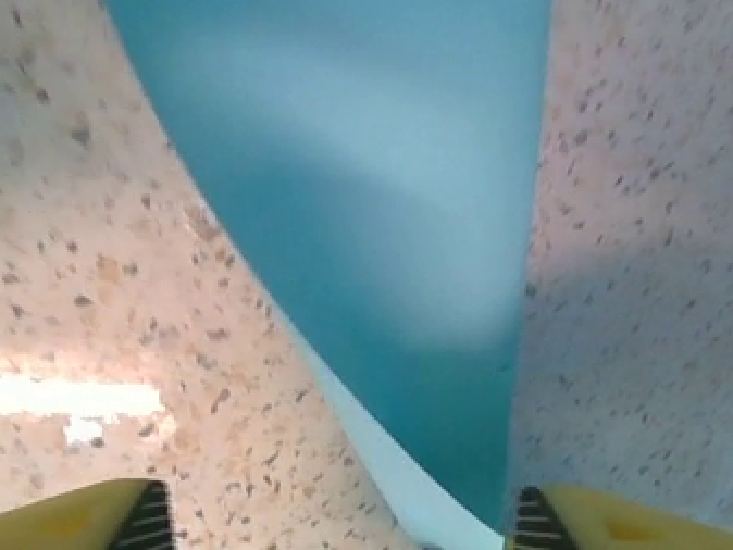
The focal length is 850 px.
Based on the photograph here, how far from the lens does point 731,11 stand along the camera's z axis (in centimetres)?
18.7

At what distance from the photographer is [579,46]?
0.544ft

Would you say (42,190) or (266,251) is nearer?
(42,190)

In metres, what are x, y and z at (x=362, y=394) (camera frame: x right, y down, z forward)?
(-0.001, 0.023, 0.169)

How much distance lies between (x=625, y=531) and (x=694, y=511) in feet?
0.745

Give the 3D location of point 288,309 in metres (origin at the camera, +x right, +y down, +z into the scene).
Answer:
(-0.014, 0.006, 0.153)

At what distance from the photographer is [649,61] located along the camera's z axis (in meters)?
0.179

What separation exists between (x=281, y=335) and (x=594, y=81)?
8.2 centimetres

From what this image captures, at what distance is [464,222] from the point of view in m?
0.167

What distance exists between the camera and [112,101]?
0.119 meters

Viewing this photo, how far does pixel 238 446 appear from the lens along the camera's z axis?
16.2 cm

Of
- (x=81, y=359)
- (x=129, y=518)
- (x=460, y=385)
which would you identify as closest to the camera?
(x=129, y=518)

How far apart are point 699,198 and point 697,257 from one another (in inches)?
0.71

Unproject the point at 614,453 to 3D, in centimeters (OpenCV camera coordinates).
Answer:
(6.8, 4.9, 24.0)

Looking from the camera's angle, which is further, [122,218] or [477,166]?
[477,166]

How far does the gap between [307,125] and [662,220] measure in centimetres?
10.6

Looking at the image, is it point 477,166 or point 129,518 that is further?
point 477,166

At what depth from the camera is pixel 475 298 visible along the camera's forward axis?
0.582 feet

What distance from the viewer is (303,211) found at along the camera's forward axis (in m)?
0.145

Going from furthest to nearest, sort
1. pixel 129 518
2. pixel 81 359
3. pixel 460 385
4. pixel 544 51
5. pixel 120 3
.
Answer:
pixel 460 385
pixel 544 51
pixel 81 359
pixel 120 3
pixel 129 518

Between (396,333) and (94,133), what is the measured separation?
7.4 cm

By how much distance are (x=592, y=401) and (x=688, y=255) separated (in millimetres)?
44

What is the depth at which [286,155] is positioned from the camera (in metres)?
0.138
